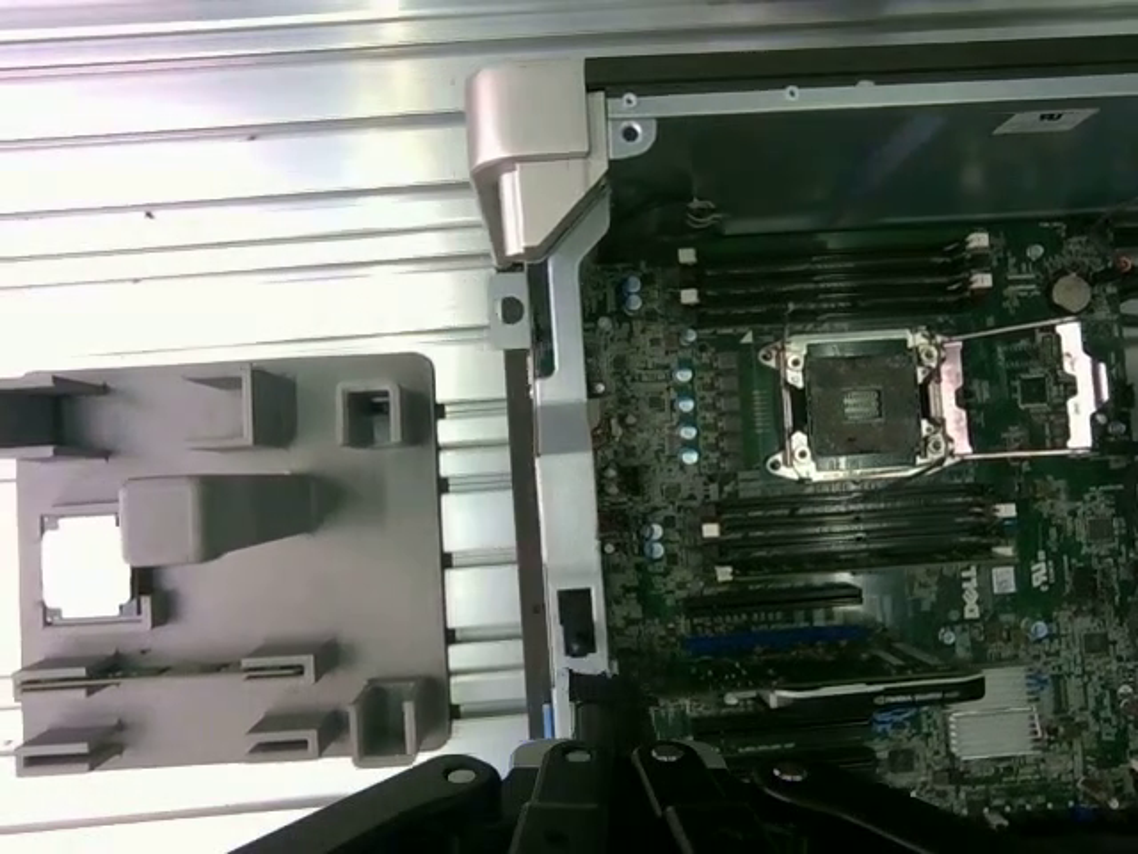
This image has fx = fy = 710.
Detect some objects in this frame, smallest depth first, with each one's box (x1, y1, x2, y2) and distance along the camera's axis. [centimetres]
gray plastic tray: [0, 356, 450, 774], 31.8 cm
green computer motherboard: [585, 221, 1138, 824], 36.0 cm

